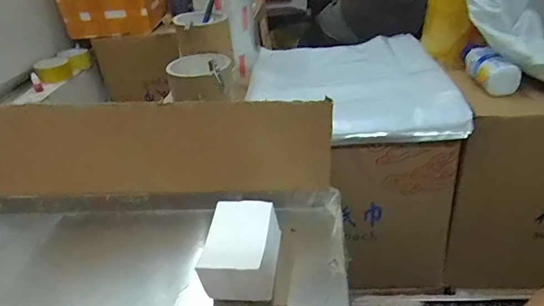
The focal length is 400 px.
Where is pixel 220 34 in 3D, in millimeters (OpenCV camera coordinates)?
(-87, -200, 673)

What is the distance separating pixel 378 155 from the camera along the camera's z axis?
61.8 cm

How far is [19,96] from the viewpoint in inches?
40.92

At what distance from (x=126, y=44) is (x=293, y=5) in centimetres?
63.4

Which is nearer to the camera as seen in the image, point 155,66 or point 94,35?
point 94,35

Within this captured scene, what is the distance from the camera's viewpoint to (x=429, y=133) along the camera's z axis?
578 millimetres

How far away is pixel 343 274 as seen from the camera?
45.4cm

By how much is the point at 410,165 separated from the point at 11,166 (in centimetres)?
57.5

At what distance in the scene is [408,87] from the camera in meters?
0.638

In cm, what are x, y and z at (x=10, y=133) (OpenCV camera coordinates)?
(-33.5, -2.5, 51.3)

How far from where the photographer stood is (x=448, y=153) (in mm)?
601

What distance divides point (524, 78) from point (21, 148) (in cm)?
70.0

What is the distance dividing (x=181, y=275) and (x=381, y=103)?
1.248 feet

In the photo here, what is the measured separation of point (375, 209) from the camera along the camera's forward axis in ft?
2.187

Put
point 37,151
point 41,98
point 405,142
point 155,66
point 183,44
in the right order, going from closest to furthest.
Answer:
point 37,151 < point 405,142 < point 183,44 < point 41,98 < point 155,66

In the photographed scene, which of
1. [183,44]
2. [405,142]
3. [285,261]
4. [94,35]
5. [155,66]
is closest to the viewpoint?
[285,261]

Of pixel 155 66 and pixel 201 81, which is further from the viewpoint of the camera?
pixel 155 66

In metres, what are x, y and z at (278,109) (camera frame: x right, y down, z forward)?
(0.008, -0.052, 0.475)

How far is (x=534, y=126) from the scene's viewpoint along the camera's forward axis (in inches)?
21.99

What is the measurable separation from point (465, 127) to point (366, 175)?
0.539 feet

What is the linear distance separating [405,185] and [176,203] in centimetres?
36.5

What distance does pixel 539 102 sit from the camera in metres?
0.560
